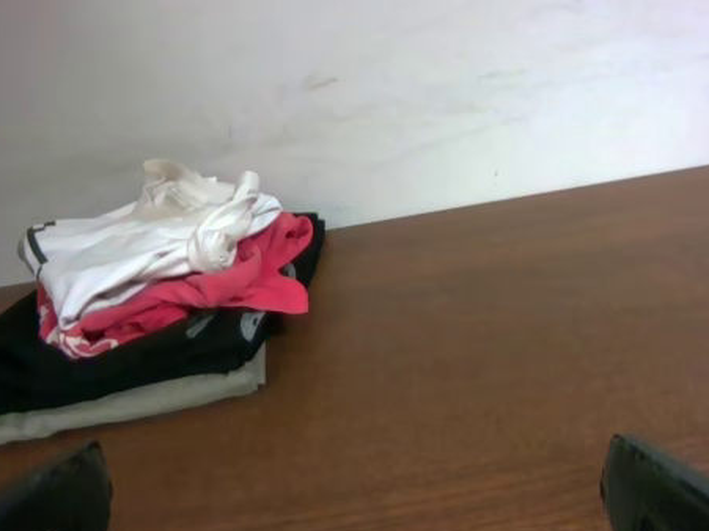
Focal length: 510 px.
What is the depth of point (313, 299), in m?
0.492
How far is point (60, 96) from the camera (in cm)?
56.5
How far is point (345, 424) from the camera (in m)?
0.342
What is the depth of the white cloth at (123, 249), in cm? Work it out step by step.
Real span ≈ 18.3 cm
Edge pixels: (48, 293), (257, 174)
Span in the image = √((257 − 48)² + (293 − 174)²) = 241 px
Depth = focal length × real span ÷ span in the image = 510 × 18.3 ÷ 241 = 38.7 cm
